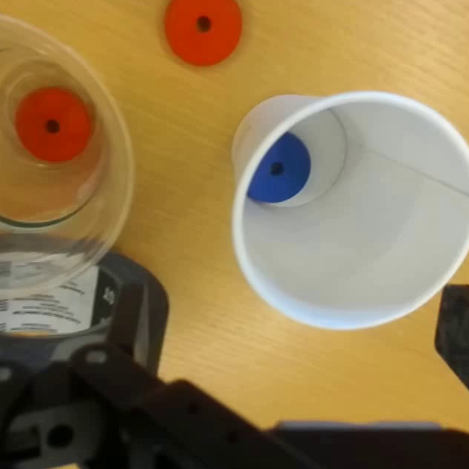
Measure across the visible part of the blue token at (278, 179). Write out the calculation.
Real size ~ 3.7 cm
Edge pixels: (266, 202), (301, 140)
Apparent size = sqrt((301 - 266)**2 + (202 - 140)**2) = 71 px
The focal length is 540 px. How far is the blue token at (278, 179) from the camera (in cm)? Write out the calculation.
Distance from the camera = focal length * real size / apparent size = 540 * 3.7 / 71 = 28.1 cm
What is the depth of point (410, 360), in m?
0.343
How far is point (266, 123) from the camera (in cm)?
22.0
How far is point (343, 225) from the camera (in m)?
0.258
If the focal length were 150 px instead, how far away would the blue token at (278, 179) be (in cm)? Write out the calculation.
Distance from the camera = focal length * real size / apparent size = 150 * 3.7 / 71 = 7.8 cm
